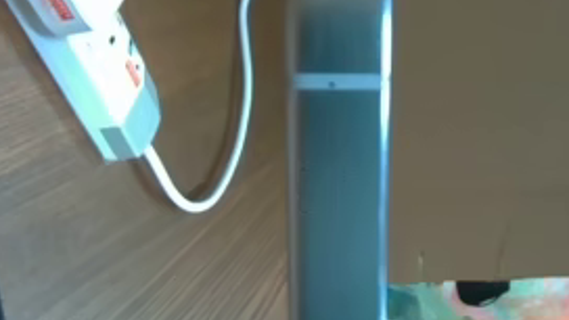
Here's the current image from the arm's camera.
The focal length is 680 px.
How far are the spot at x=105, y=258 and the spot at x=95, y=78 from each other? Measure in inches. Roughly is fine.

5

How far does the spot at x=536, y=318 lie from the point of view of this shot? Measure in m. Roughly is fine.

2.50

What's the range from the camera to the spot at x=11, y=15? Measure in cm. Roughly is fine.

38

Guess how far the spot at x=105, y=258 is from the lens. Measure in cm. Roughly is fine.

45

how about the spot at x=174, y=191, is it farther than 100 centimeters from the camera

no

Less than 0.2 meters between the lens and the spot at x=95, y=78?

no

